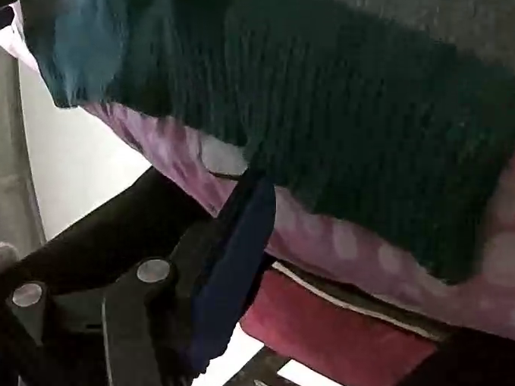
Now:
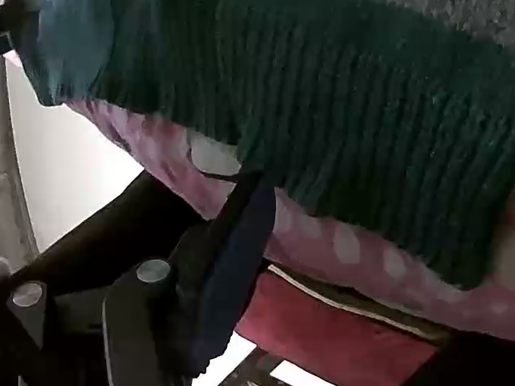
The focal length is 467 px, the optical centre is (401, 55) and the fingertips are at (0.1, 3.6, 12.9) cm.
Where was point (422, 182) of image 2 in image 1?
[411, 184]
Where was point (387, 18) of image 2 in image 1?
[380, 32]
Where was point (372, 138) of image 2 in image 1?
[366, 143]
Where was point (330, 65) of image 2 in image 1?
[327, 75]
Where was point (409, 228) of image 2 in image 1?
[401, 227]
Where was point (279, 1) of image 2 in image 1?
[282, 15]
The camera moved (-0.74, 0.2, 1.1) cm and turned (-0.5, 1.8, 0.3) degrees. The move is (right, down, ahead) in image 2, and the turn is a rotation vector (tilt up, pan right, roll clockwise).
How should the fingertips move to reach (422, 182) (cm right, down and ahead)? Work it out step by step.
Same point in image 1: (411, 184)
Lens distortion: small
Corrected for the turn = (411, 184) rotated by (0.5, -1.8, -0.3) degrees = (397, 180)
Shift in x = 397 − 422 = -25 px
Pixels from centre = 397 − 401 = -4 px
Depth = (focal length × move right − pixels from centre × move ahead) ÷ shift = (467 × (-0.74) − (-4) × 1.1) ÷ (-25) = (-345.58 − (-4.4)) ÷ (-25) = -341.18 ÷ (-25) = 13.6 cm
Right of the camera = (x − centre x) × depth ÷ focal length = (422 − 401) × 13.6 ÷ 467 = 0.6 cm
Down from the camera = (y − centre y) × depth ÷ focal length = (182 − 55) × 13.6 ÷ 467 = 3.7 cm
From the fingertips = (right, down, depth) − fingertips = (0.6, 3.7, 13.6) − (0.1, 3.6, 12.9) = (0.5, 0.1, 0.7) cm
Between the fingers? maybe
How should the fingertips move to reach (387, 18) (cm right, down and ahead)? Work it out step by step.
Same point in image 1: (380, 32)
Lens distortion: small
Corrected for the turn = (380, 32) rotated by (0.5, -1.8, -0.3) degrees = (365, 28)
Shift in x = 365 − 387 = -22 px
Pixels from centre = 365 − 401 = -36 px
Depth = (focal length × move right − pixels from centre × move ahead) ÷ shift = (467 × (-0.74) − (-36) × 1.1) ÷ (-22) = (-345.58 − (-39.6)) ÷ (-22) = -305.98 ÷ (-22) = 13.9 cm
Right of the camera = (x − centre x) × depth ÷ focal length = (387 − 401) × 13.9 ÷ 467 = -0.4 cm
Down from the camera = (y − centre y) × depth ÷ focal length = (18 − 55) × 13.9 ÷ 467 = -1.1 cm
From the fingertips = (right, down, depth) − fingertips = (-0.4, -1.1, 13.9) − (0.1, 3.6, 12.9) = (-0.5, -4.7, 1.0) cm
Between the fingers? no
